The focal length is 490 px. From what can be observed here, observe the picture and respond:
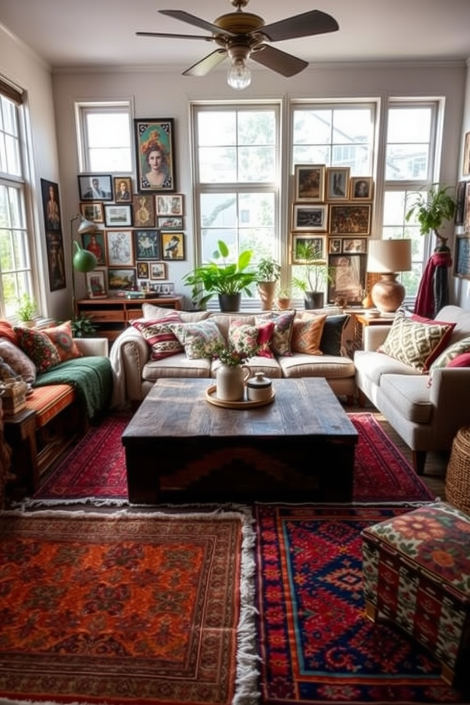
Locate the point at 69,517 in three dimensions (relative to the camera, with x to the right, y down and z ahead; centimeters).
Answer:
(-84, 83, 246)

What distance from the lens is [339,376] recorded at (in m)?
3.89

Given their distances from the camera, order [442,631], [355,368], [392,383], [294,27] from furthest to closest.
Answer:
[355,368] > [392,383] > [294,27] > [442,631]

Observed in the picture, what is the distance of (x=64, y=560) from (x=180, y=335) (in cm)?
218

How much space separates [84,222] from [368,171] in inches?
113

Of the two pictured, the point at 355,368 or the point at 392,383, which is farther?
the point at 355,368

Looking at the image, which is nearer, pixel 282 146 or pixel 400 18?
pixel 400 18

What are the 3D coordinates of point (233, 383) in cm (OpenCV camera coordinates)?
(-1, 18, 285)

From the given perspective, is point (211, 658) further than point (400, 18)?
No

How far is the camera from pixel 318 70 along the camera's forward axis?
468 cm

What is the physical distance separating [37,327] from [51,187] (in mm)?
1433

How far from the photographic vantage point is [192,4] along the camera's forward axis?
3.41 m

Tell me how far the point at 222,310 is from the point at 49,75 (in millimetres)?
2788

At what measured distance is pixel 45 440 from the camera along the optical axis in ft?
11.2

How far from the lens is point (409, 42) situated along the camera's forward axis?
13.7 feet

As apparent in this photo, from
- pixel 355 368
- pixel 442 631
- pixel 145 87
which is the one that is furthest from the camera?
pixel 145 87

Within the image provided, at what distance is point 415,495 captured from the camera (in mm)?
2645

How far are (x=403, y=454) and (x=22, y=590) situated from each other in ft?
7.57

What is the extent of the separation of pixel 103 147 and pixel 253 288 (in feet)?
6.89

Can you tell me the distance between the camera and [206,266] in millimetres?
5047

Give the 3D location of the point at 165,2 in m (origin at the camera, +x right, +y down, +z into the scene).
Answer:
(-0.48, -2.41, 3.35)

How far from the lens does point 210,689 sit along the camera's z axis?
152 centimetres

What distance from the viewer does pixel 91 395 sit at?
351 cm
